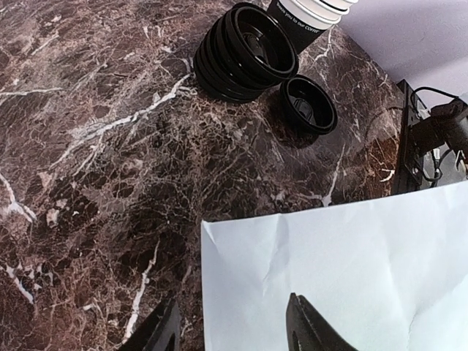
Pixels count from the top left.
How do I reposition the tool tip sideways and up or down so it's aimed at the lid at x=308, y=106? Tell me briefly.
Approximately 10.2 cm to the right and 4.5 cm up.

how far do I still have to push forward to be even with the lid at x=308, y=106
Tell me briefly.
Around 26.2 cm forward.

